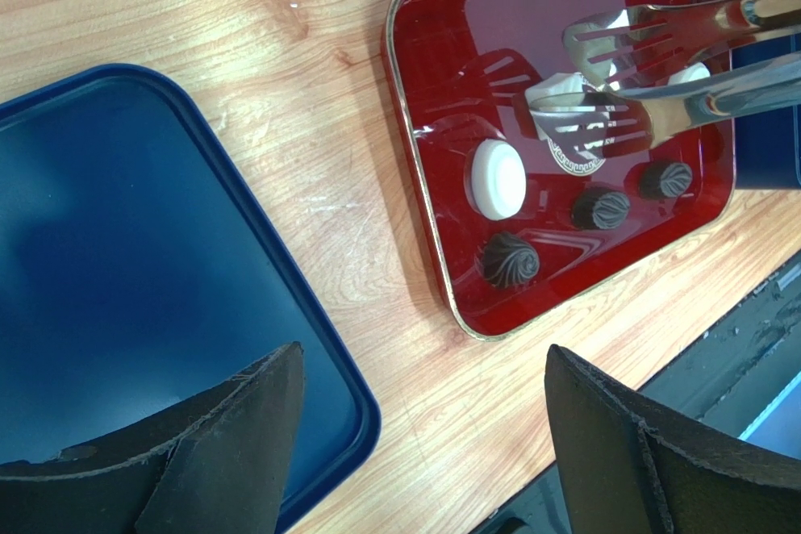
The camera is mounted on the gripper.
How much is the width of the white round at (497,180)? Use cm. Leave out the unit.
2.9
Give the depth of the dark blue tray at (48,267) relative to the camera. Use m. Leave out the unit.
0.175
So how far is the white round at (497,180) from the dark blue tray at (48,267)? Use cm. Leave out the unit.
18.6
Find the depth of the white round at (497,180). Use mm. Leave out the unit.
253
